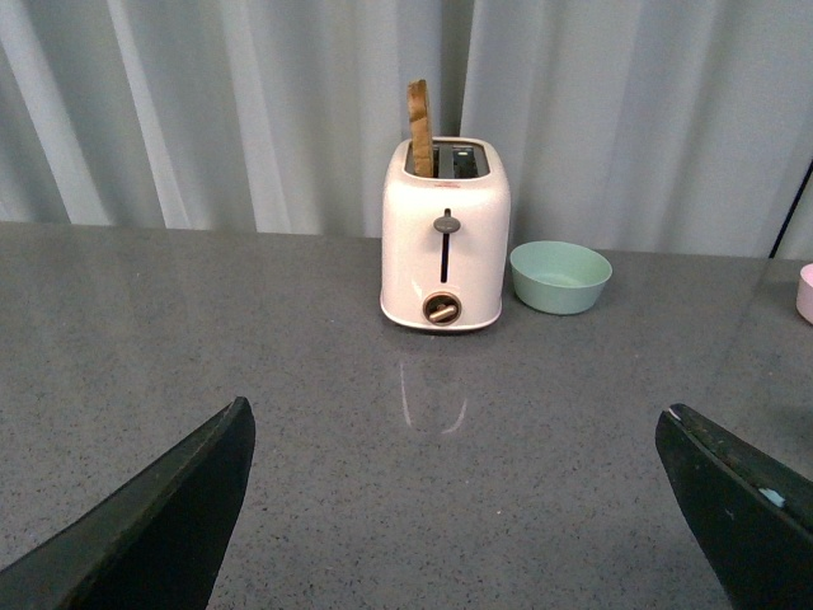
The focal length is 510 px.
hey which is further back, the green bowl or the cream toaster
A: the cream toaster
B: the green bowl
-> B
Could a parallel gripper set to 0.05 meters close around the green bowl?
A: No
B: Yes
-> A
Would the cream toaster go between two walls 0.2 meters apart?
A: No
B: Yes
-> B
